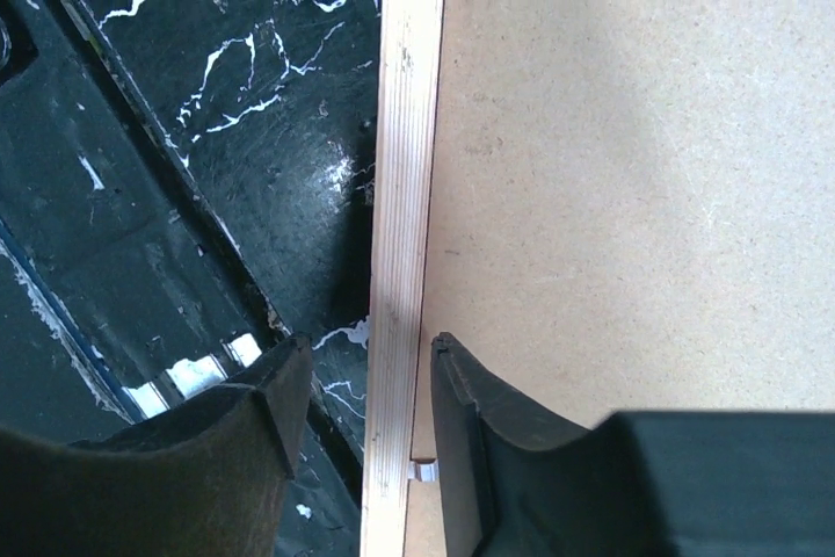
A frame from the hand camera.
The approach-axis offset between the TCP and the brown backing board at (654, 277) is 2 centimetres.
